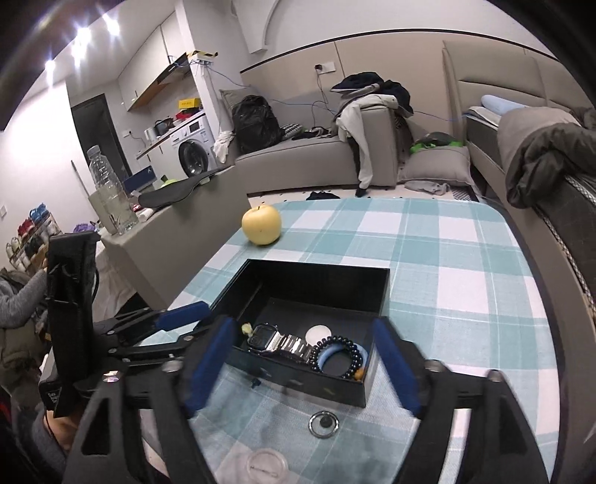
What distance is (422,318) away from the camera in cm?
23.3

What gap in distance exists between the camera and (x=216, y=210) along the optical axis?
51.3 centimetres

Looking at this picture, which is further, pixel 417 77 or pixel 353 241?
pixel 417 77

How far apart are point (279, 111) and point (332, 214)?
5.485 feet

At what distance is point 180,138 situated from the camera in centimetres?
183.0

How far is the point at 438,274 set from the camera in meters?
0.275

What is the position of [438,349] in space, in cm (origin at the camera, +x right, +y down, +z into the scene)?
(14.0, 9.6, 19.7)

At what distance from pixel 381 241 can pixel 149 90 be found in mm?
3276

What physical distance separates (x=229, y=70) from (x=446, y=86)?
6.184ft

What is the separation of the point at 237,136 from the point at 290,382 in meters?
1.748

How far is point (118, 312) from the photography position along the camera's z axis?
0.619m

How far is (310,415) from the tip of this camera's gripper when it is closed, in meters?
0.124

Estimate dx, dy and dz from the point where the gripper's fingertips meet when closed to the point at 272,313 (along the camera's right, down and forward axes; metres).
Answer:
(-0.044, 0.038, 0.168)

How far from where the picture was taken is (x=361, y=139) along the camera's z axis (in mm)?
1099

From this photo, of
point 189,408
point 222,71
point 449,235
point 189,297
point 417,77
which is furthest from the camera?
point 222,71

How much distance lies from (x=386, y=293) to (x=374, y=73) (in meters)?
1.499

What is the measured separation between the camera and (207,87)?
1.411 meters

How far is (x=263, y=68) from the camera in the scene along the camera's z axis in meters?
1.580

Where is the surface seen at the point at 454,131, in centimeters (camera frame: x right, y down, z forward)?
(116.5, -98.1, 130.7)

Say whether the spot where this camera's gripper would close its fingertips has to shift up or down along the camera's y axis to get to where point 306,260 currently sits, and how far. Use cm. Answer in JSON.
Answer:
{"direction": "up", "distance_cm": 3.1}

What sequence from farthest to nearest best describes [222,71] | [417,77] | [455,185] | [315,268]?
[222,71] → [417,77] → [455,185] → [315,268]

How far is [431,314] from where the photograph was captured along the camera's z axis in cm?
23.2

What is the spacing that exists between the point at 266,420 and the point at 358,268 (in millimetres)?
179

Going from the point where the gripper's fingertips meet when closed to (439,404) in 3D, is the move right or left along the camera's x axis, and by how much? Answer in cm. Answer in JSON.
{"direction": "right", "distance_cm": 4.0}

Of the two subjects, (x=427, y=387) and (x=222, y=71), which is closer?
(x=427, y=387)

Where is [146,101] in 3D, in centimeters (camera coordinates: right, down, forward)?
(-228.2, -224.4, 211.5)
